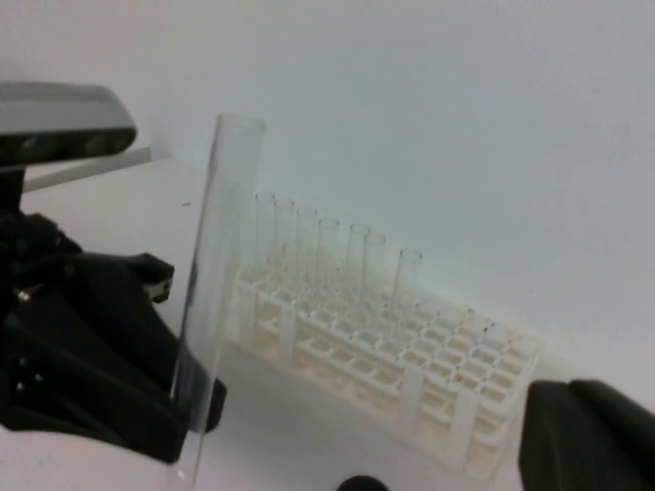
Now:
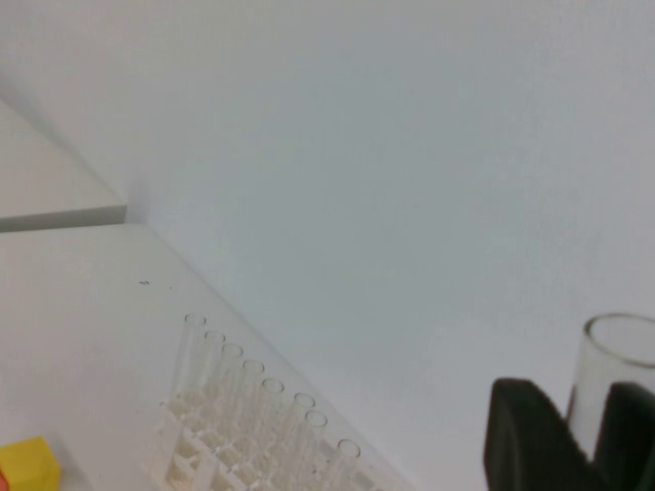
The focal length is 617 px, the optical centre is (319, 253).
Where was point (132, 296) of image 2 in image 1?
[178, 217]
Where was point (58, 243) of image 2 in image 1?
[97, 188]
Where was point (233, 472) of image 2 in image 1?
[313, 316]
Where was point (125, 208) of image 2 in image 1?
[148, 148]
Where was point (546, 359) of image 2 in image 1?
[581, 150]
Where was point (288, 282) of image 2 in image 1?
[319, 166]
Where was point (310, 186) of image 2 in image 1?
[318, 62]
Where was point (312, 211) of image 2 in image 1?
[326, 86]
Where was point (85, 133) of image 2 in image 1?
[91, 87]
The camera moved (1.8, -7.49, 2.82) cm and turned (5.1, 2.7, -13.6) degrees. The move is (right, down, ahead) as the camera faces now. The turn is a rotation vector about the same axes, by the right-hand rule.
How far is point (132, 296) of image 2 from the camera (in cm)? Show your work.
Match in image 1: (178, 217)
Lens distortion: small
Corrected for the turn = (178, 217) rotated by (-5.1, -2.7, 13.6) degrees = (154, 236)
Shift in y = 236 - 296 = -60 px
Pixels from centre = 236 - 253 = -17 px
Depth = (focal length · move down - pixels from centre · move ahead) / shift = (617 · (-7.49) - (-17) · 2.82) / (-60) = (-4621.33 - (-47.94)) / (-60) = -4573.39 / (-60) = 76.2 cm
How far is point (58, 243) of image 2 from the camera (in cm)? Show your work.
Match in image 1: (97, 188)
Lens distortion: small
Corrected for the turn = (97, 188) rotated by (-5.1, -2.7, 13.6) degrees = (81, 188)
Shift in y = 188 - 243 = -55 px
Pixels from centre = 188 - 253 = -65 px
Depth = (focal length · move down - pixels from centre · move ahead) / shift = (617 · (-7.49) - (-65) · 2.82) / (-55) = (-4621.33 - (-183.3)) / (-55) = -4438.03 / (-55) = 80.7 cm
